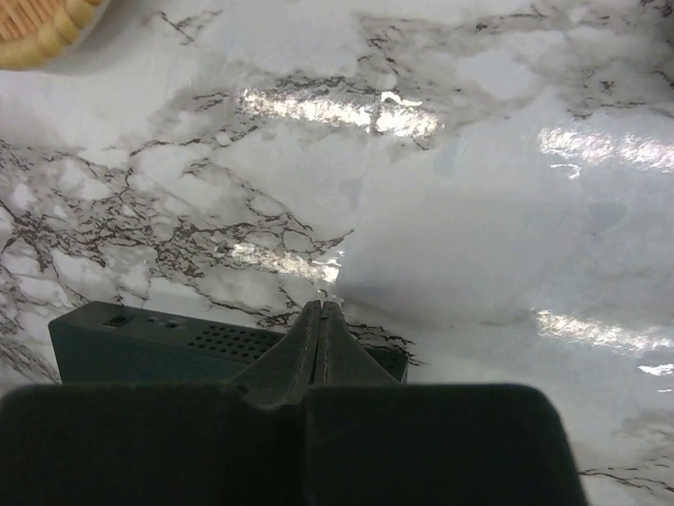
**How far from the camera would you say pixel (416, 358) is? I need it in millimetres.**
approximately 160 mm

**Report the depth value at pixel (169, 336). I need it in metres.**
approximately 0.172 m

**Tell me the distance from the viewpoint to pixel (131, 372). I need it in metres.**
approximately 0.176 m

